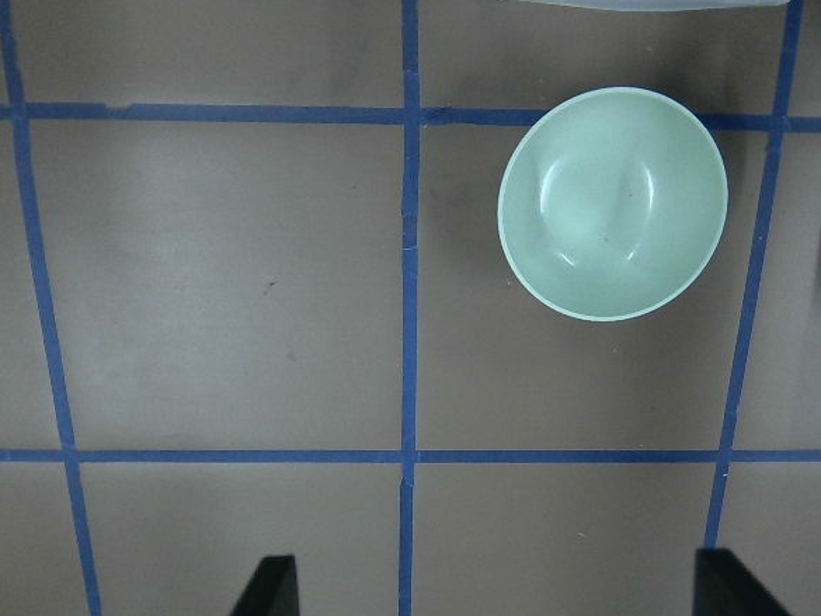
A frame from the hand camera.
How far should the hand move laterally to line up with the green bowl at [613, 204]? right 100 mm
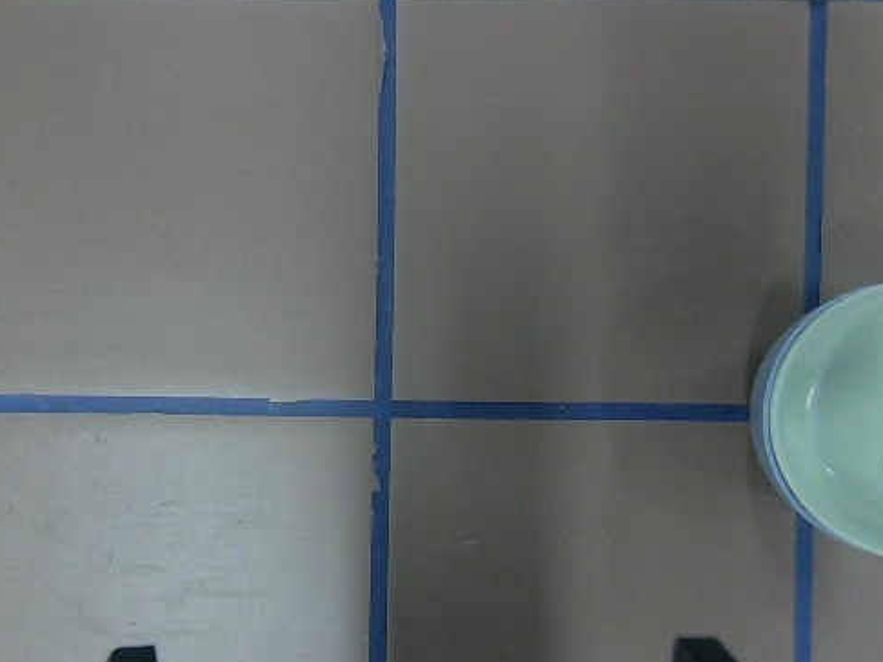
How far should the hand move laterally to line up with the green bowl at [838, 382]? right 259 mm
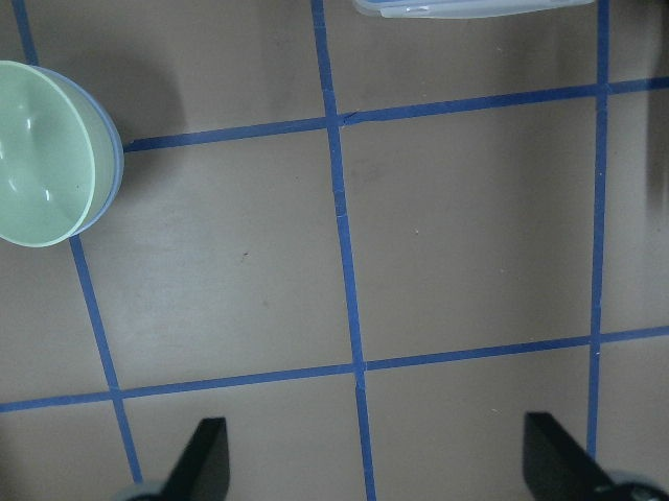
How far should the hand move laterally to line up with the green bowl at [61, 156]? left 250 mm
